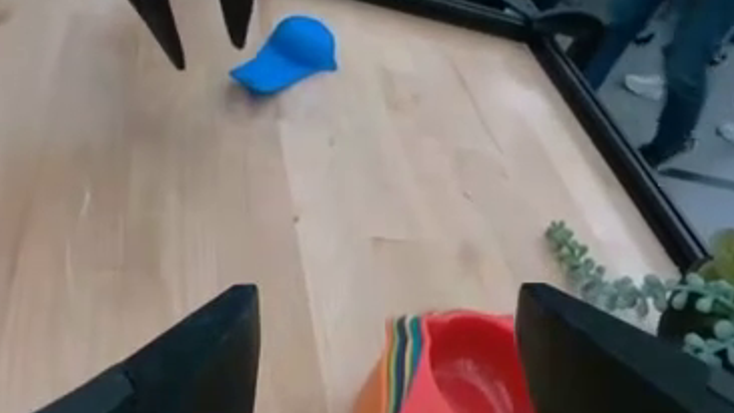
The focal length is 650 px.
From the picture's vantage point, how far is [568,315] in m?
0.091

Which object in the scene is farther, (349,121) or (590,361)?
(349,121)

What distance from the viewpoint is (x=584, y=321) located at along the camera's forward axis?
0.089m

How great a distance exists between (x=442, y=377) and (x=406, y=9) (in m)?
0.443

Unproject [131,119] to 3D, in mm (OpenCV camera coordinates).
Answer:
(-139, -51, 372)

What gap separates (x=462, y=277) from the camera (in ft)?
1.268

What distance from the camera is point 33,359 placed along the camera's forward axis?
0.251m

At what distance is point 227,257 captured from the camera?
1.075 ft

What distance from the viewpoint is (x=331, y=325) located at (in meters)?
0.323

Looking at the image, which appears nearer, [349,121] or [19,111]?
[19,111]

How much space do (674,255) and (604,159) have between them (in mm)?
108

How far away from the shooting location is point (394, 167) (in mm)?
438

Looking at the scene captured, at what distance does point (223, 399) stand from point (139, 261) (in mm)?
242

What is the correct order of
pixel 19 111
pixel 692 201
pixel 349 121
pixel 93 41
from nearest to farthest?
pixel 19 111 < pixel 93 41 < pixel 349 121 < pixel 692 201

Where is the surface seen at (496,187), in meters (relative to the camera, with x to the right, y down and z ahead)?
(0.091, -0.014, 0.467)

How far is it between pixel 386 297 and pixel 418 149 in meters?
0.145

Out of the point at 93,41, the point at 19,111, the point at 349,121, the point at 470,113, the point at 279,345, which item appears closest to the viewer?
the point at 279,345

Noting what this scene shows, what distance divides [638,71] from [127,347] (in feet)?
10.501

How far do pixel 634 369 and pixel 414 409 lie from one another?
0.159m

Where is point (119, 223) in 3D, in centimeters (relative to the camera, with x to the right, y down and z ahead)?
(-12.4, 0.9, 31.5)

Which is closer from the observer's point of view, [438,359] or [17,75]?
[438,359]

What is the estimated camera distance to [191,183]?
0.354 m

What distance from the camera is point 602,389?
0.081 metres
